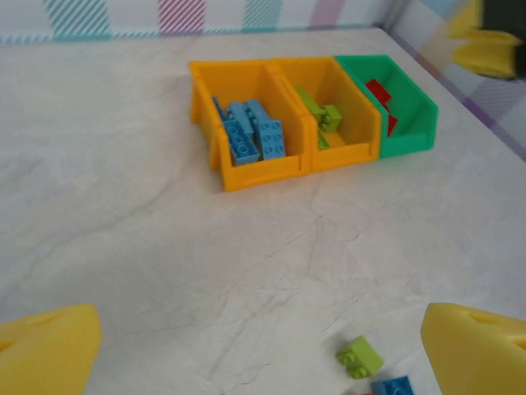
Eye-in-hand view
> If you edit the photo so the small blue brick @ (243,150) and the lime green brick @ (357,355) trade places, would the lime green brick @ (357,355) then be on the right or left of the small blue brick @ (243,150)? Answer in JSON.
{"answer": "left"}
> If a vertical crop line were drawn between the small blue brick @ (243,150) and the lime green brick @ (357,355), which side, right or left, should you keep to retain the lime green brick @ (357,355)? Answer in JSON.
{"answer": "right"}
